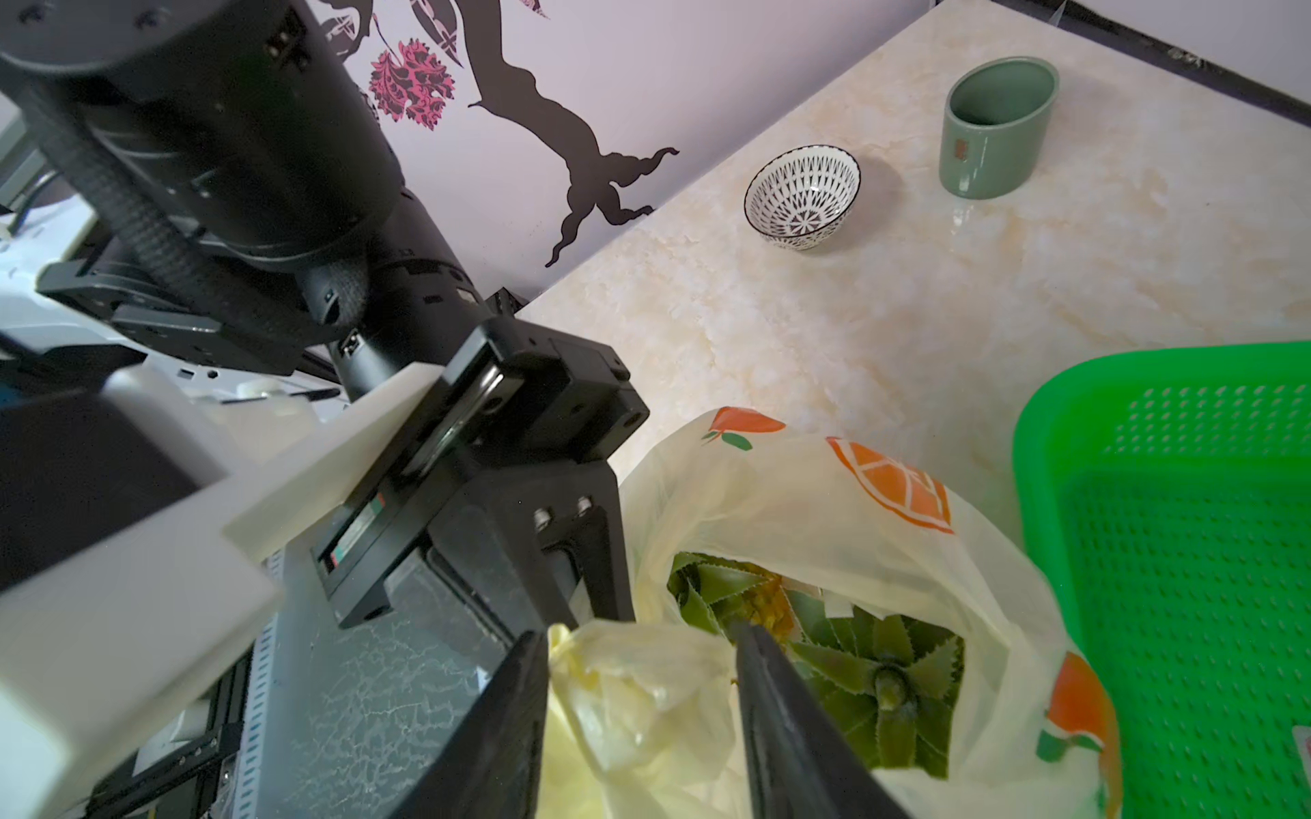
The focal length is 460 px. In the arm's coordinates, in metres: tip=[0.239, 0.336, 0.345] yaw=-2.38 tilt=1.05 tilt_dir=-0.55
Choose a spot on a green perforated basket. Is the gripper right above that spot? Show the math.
Green perforated basket: at (1163, 445)
Going straight down, the gripper lands at: (811, 678)
Offset right in the picture ≈ 0.246 m
Offset up in the picture ≈ 0.126 m
Picture right, in the arm's axes = (cos(yaw), sin(yaw)) = (cos(-2.38), sin(-2.38)) = (-0.724, -0.690)
Picture up, in the arm's axes = (-sin(yaw), cos(yaw)) = (0.690, -0.724)
Move = offset right · picture right + offset up · picture up = 0.246 · (-0.724, -0.690) + 0.126 · (0.690, -0.724) = (-0.091, -0.261) m
New position = tip + move = (0.239, 0.336) + (-0.091, -0.261) = (0.148, 0.075) m
Length of the move = √((-0.091)² + (-0.261)²) = 0.276 m
Lined up (within 0.02 m)? 0.276 ≥ 0.02, so no
